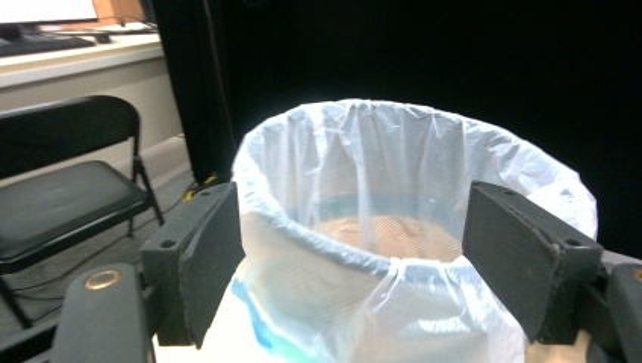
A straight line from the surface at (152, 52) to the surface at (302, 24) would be 0.78 m long.
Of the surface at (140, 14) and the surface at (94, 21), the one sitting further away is the surface at (140, 14).
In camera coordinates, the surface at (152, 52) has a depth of 1.57 m.
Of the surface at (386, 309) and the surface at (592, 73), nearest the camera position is the surface at (386, 309).
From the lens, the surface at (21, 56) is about 1.21 m away.
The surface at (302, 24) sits 1.32 m from the camera.
